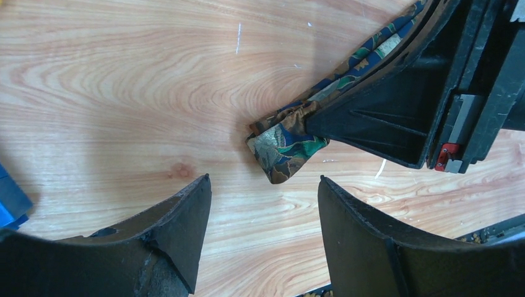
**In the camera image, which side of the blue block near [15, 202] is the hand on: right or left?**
Right

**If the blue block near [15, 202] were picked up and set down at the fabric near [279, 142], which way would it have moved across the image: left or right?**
Right

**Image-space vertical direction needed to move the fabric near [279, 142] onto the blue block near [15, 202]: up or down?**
Down

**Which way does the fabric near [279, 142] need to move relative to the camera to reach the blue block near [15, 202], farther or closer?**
Closer

